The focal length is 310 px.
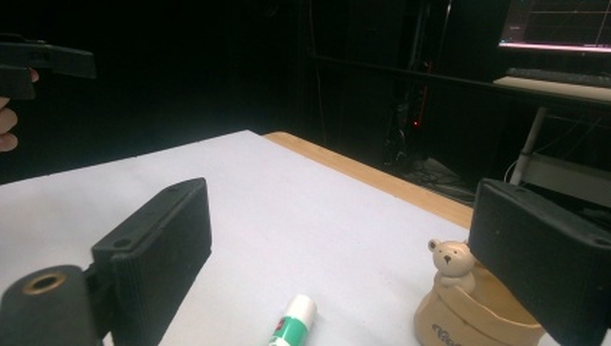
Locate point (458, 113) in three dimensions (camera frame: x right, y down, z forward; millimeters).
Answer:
(923, -361, 1885)

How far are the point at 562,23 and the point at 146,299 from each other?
1768 millimetres

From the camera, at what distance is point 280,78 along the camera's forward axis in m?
1.564

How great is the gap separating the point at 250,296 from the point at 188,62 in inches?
43.18

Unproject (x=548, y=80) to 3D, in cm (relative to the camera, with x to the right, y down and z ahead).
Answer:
(95.2, -36.6, 122.2)

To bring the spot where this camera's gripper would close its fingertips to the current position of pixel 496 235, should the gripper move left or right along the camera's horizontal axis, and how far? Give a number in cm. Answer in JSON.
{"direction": "right", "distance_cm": 4.3}

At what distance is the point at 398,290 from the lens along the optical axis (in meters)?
0.315

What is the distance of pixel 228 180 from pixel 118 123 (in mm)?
743

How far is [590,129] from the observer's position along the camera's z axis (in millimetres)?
1534

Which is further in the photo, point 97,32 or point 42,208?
point 97,32

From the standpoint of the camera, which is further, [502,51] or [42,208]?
[502,51]

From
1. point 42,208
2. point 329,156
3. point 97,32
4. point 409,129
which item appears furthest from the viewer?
point 409,129

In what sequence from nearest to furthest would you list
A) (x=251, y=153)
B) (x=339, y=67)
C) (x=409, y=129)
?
1. (x=251, y=153)
2. (x=339, y=67)
3. (x=409, y=129)

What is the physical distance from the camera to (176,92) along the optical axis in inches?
46.07

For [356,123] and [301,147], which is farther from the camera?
[356,123]

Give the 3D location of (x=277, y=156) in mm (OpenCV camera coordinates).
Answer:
(-55, -32, 605)

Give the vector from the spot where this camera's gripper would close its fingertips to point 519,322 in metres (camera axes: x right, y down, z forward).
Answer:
(0.132, 0.092, 0.093)

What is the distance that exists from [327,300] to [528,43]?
62.00 inches

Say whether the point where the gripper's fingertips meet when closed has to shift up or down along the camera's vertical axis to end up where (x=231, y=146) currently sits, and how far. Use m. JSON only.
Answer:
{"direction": "up", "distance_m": 0.061}

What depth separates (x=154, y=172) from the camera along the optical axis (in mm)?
523

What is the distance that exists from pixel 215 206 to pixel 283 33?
4.218 feet

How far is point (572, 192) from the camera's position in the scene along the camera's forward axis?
1403 mm

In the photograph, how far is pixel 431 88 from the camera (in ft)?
6.907

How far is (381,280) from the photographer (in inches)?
12.86

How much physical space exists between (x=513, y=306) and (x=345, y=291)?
5.78 inches

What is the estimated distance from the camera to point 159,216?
0.072 m

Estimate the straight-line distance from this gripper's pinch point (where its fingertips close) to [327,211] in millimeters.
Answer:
335
